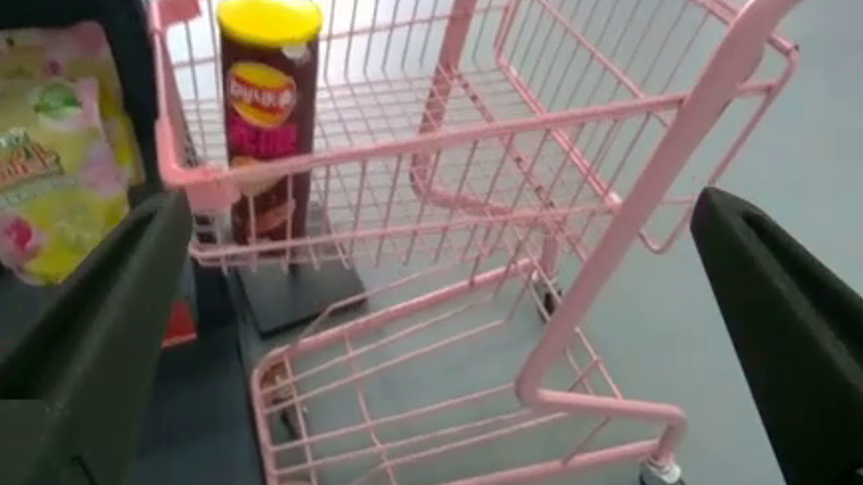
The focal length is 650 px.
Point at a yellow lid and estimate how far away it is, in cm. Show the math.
Position in the image: (267, 16)
Endpoints: (217, 10), (322, 26)
Size in pixels = sqrt((322 - 217)^2 + (26 - 10)^2) = 106 px
Real size: about 6.9 cm
Depth = focal length * real size / size in pixels = 650 * 6.9 / 106 = 42.3 cm
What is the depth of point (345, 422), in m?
1.084
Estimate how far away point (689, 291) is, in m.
1.328
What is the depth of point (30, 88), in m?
0.574
